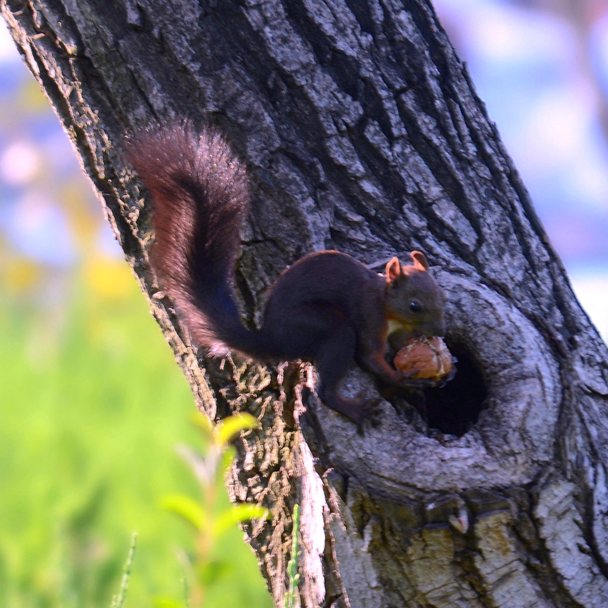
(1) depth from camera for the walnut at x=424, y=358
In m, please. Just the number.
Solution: 0.712
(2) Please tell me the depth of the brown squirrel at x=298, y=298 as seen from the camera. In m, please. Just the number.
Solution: 0.692
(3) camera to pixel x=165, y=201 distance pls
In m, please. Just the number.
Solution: 0.737
